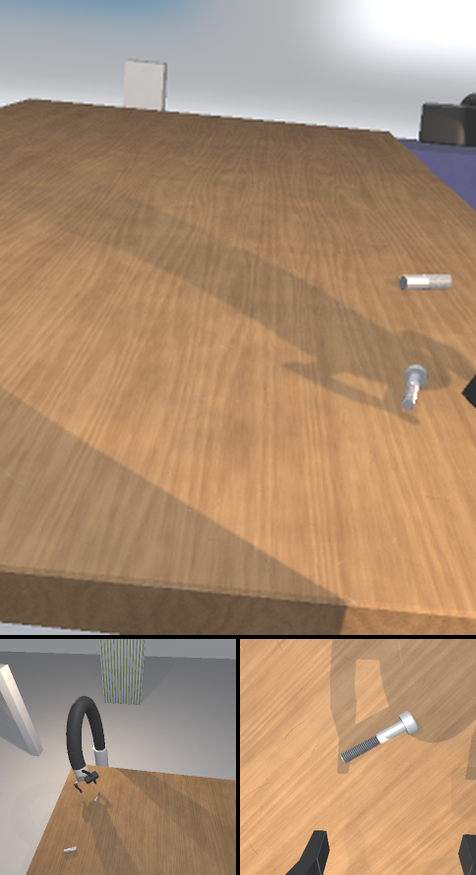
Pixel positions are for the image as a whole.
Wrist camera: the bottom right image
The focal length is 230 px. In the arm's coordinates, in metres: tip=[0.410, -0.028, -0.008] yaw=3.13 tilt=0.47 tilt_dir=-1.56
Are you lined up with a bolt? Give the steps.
Bolt: at (382, 736)
Going straight down, the gripper lands at: (394, 824)
Offset right in the image ≈ -0.009 m
Offset up in the image ≈ 0.063 m
Image right, in the arm's axes = (cos(yaw), sin(yaw)) = (cos(3.13), sin(3.13)) = (-1.000, 0.012)
Image up, in the arm's axes = (-sin(yaw), cos(yaw)) = (-0.012, -1.000)
Move = offset right × image right + offset up × image up = -0.009 × (-1.000, 0.012) + 0.063 × (-0.012, -1.000) = (0.008, -0.063) m
Goal = tip + move = (0.410, -0.028) + (0.008, -0.063) = (0.418, -0.091) m
Length of the move = √(0.008² + (-0.063)²) = 0.064 m
Lined up (within 0.02 m)? 0.064 ≥ 0.02, so no
